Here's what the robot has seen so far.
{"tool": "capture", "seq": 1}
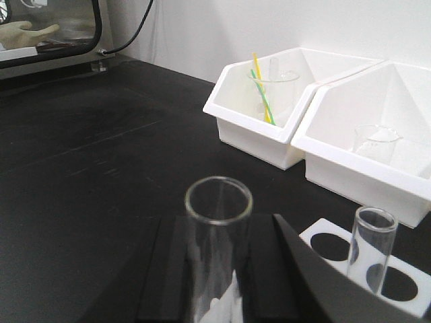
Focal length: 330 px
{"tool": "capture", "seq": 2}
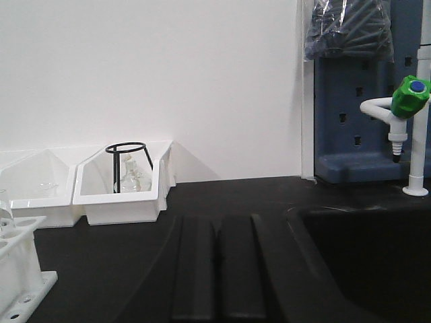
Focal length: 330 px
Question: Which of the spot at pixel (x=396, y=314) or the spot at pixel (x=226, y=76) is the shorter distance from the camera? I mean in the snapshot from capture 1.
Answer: The spot at pixel (x=396, y=314)

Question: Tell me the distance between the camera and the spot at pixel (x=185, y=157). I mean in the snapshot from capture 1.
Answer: ~521 mm

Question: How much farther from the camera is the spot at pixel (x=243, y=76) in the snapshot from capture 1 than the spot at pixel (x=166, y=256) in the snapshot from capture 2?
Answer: 429 mm

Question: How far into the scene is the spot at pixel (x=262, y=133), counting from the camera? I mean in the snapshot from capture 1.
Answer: ~428 mm

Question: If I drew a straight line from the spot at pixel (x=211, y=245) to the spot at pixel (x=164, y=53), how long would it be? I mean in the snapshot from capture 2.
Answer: ~733 mm

